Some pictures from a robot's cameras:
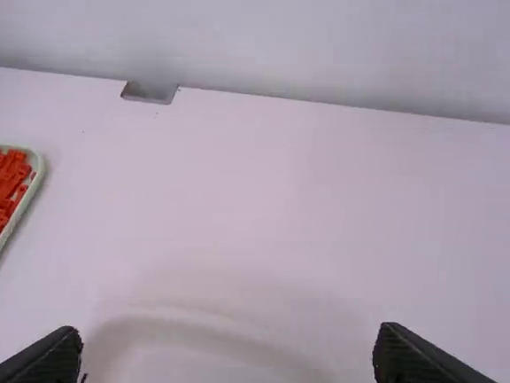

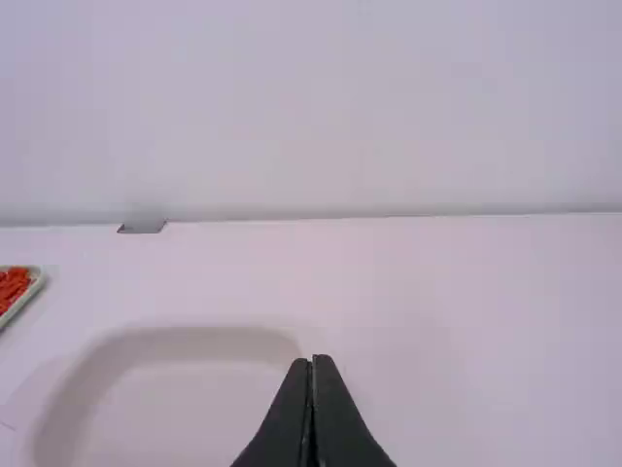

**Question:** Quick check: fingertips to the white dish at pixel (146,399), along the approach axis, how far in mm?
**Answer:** 150mm

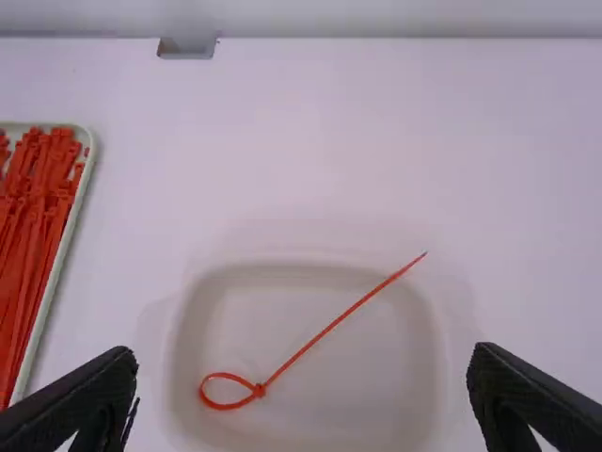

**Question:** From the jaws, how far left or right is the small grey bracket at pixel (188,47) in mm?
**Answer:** 131mm to the left

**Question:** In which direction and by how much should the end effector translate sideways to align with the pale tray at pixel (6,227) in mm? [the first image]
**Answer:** 204mm to the left

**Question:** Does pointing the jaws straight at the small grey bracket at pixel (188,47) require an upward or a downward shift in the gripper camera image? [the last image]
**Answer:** Up

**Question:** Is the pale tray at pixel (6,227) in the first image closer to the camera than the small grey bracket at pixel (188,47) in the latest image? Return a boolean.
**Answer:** True

